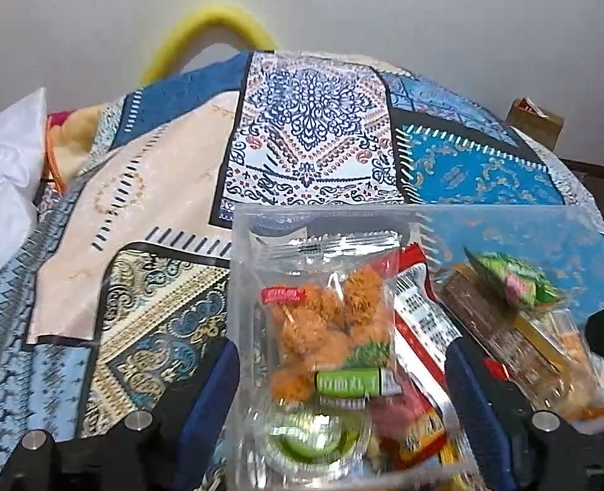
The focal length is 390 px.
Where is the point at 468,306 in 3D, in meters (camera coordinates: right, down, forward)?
(0.106, 0.039, 0.231)

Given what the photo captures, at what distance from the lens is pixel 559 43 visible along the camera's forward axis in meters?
1.11

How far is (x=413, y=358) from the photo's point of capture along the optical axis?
19.1 centimetres

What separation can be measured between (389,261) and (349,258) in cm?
2.3

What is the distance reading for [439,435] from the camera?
17.1 centimetres

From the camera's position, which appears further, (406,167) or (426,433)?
(406,167)

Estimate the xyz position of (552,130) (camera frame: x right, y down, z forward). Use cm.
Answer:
(81.7, -38.7, 104.7)

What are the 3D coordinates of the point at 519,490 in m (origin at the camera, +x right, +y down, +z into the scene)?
(0.040, 0.048, 0.055)

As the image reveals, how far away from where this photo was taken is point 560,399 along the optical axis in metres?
0.18

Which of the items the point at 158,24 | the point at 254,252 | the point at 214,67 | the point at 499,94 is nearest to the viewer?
the point at 254,252

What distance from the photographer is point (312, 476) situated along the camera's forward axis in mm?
161

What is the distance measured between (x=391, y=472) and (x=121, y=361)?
18.9cm

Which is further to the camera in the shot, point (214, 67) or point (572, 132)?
point (572, 132)

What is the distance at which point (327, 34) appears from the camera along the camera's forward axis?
1.12 metres

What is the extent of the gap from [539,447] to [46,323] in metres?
0.30

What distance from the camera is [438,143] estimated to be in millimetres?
395

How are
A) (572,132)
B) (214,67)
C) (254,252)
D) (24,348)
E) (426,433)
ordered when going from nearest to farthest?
(426,433) < (254,252) < (24,348) < (214,67) < (572,132)

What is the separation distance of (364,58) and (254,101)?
27.5cm

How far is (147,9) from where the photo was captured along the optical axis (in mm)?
981

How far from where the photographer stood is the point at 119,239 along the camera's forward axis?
28.6 cm

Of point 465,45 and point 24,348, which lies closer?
point 24,348

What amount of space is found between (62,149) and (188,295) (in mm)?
432

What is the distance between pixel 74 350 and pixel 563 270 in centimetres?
40.3
